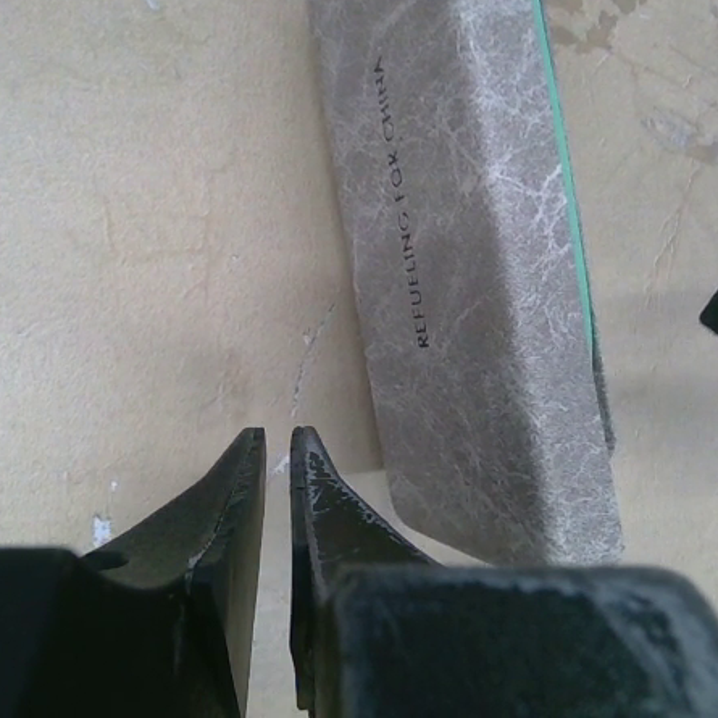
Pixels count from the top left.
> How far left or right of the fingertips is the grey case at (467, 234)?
Right by 0.038 m
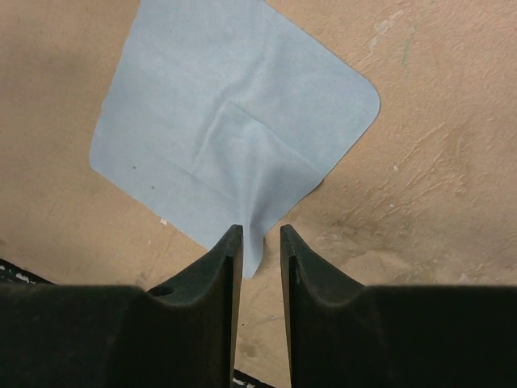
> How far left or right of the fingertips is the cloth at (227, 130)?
Left by 0.019 m
